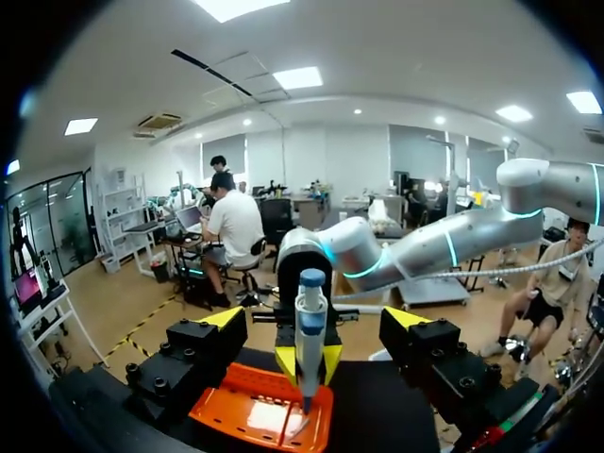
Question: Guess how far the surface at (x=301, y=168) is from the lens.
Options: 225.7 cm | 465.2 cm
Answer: 465.2 cm

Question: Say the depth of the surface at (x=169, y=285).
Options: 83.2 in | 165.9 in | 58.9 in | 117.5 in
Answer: 83.2 in

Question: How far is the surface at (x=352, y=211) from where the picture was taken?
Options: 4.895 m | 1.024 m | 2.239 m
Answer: 2.239 m

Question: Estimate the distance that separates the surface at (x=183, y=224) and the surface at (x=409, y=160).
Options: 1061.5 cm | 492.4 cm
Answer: 492.4 cm

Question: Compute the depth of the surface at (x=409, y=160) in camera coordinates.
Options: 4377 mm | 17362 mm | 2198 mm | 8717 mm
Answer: 4377 mm

